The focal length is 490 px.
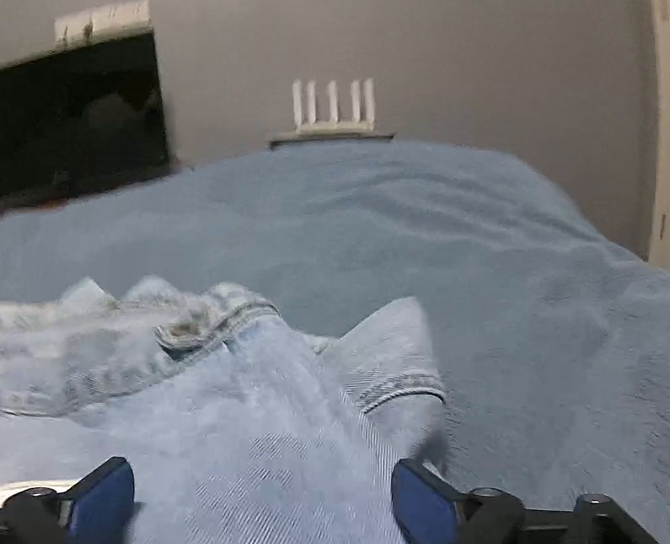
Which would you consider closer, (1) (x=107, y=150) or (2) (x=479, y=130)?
(1) (x=107, y=150)

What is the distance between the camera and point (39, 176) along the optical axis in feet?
5.166

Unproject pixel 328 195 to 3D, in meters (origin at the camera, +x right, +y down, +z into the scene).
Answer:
(-0.006, -0.094, 0.612)

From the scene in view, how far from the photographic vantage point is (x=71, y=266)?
17.91 inches

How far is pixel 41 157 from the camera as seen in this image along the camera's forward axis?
1.555m

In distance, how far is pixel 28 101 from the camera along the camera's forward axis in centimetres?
148.6

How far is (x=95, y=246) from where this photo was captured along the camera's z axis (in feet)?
1.666

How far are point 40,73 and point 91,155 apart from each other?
38.1 centimetres

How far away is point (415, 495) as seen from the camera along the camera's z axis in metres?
0.112

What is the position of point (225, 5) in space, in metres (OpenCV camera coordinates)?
(-0.374, -1.039, 1.701)

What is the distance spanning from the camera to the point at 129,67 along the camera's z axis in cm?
156.2

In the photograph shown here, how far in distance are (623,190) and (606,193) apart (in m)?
0.143

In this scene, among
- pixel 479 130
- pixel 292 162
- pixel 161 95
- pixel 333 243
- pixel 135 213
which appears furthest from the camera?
pixel 479 130

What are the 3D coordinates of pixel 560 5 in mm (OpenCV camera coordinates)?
(1115, -1314, 1997)

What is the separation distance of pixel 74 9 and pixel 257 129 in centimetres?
88.8

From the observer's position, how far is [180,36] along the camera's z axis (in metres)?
1.691

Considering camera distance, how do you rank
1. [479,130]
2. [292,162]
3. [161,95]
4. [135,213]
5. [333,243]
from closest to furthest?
[333,243] → [135,213] → [292,162] → [161,95] → [479,130]

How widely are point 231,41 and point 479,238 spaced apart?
5.295ft

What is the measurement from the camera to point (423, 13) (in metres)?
1.881

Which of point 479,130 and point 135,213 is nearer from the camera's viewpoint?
point 135,213

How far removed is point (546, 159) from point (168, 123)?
165.7 cm

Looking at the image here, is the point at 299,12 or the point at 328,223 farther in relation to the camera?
the point at 299,12

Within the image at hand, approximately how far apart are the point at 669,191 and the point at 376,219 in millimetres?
2546
